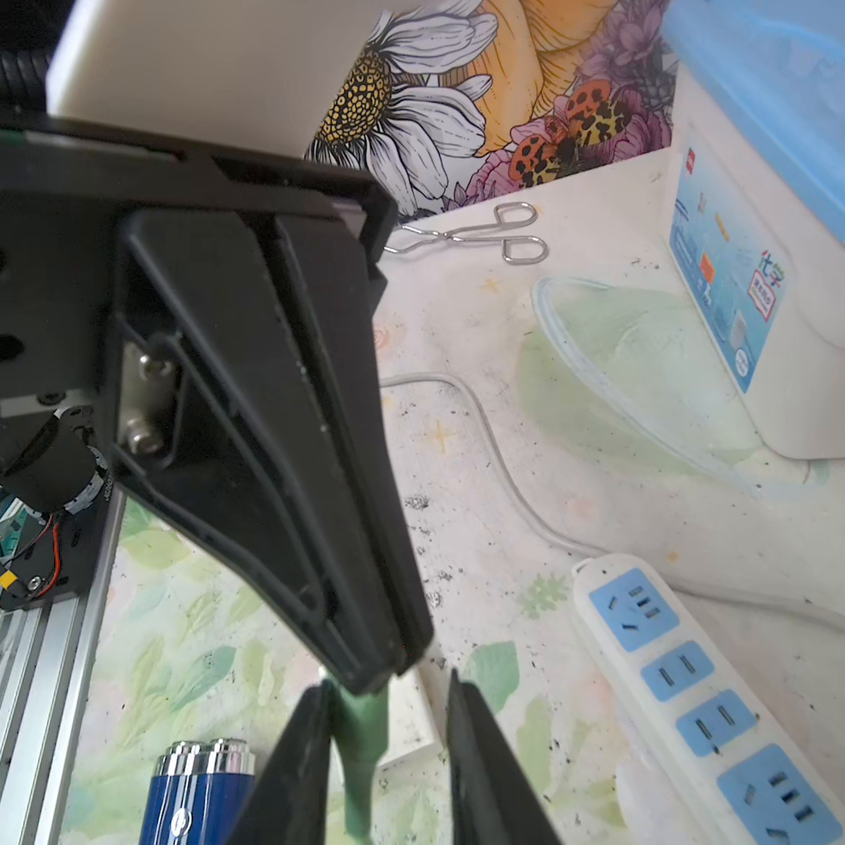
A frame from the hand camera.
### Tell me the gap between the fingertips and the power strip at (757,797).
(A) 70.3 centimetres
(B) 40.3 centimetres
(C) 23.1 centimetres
C

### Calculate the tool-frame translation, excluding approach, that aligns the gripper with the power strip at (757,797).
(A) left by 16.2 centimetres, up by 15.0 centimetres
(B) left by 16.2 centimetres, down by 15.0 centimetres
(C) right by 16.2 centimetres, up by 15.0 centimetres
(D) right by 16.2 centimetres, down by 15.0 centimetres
D

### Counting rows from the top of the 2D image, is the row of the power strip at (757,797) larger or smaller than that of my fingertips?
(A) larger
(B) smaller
A

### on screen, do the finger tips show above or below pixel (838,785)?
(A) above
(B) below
A

